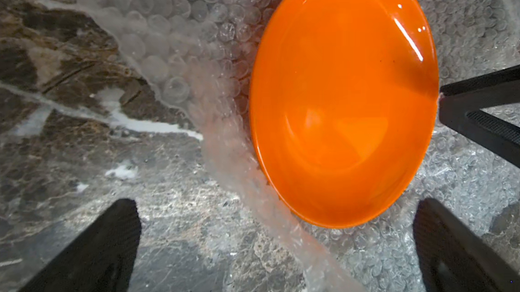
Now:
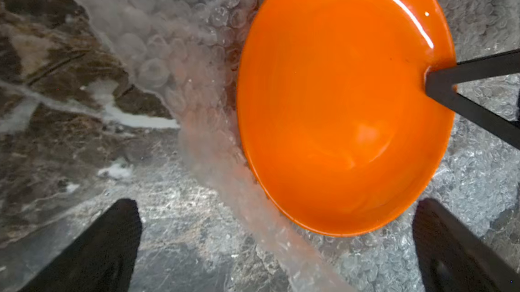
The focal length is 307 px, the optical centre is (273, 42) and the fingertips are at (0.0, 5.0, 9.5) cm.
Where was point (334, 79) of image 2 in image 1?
[336, 87]
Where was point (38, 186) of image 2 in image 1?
[51, 185]
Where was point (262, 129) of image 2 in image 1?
[272, 134]
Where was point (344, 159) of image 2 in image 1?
[348, 160]
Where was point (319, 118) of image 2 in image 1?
[324, 124]
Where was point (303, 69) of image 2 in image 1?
[306, 79]
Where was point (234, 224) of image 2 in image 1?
[232, 224]
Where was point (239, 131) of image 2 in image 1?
[251, 138]
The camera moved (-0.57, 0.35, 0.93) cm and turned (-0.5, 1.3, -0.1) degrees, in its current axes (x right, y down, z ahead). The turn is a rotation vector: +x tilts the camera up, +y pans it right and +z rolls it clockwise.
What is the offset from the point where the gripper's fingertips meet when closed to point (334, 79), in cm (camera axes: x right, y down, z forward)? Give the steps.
Same point in image 1: (336, 87)
Lens distortion: small
Corrected for the turn = (336, 87) rotated by (0.5, -1.3, 0.1) degrees = (329, 84)
Shift in x = 329 - 334 = -5 px, too small to triangulate
Estimated depth ≈ 17.9 cm
Right of the camera ≈ 3.6 cm
Down from the camera ≈ 2.0 cm
Offset = (right, down, depth) - fingertips = (3.6, 2.0, 17.9) - (0.0, 5.0, 9.5) = (3.6, -3.0, 8.4) cm
Between the fingers? no
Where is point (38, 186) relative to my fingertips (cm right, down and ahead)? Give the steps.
Same point in image 1: (51, 185)
Lens distortion: small
Corrected for the turn = (51, 185) rotated by (0.5, -1.3, 0.1) degrees = (41, 184)
Shift in x = 41 - 38 = 3 px, too small to triangulate
Estimated depth ≈ 11.8 cm
Right of the camera ≈ -9.1 cm
Down from the camera ≈ 5.2 cm
Offset = (right, down, depth) - fingertips = (-9.1, 5.2, 11.8) - (0.0, 5.0, 9.5) = (-9.1, 0.2, 2.3) cm
Between the fingers? no
